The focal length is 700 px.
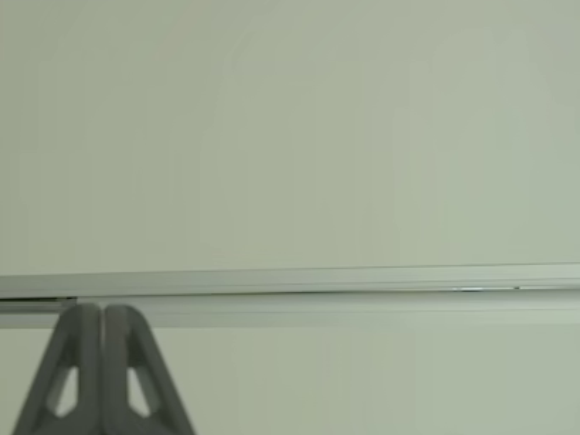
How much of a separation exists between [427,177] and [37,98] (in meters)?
0.395

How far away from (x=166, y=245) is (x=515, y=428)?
47.2 centimetres

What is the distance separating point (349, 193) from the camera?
2.431 feet

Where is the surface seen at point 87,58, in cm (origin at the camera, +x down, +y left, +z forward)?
(-15.0, 18.8, 63.9)

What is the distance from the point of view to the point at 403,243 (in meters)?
0.772

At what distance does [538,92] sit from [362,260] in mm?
227

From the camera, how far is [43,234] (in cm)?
68.3

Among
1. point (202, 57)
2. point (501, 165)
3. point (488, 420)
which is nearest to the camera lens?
point (202, 57)

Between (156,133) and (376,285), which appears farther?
(376,285)

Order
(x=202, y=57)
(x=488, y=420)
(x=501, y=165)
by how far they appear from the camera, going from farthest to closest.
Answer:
(x=488, y=420) > (x=501, y=165) > (x=202, y=57)

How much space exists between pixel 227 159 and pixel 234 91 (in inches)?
2.60

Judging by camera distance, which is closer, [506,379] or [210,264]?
[210,264]

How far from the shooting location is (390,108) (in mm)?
721

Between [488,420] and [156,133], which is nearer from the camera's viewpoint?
[156,133]

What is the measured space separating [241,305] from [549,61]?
1.229ft

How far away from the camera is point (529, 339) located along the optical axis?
0.844m

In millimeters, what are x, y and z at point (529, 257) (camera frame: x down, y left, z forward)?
(44, -245, 810)

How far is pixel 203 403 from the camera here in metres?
0.776

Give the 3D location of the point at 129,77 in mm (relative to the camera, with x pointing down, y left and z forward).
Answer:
(-134, 151, 655)

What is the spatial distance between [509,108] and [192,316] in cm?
37.3

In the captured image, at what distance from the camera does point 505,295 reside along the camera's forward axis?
2.662ft

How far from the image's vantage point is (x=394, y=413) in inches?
33.12

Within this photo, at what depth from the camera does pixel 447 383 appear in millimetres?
842
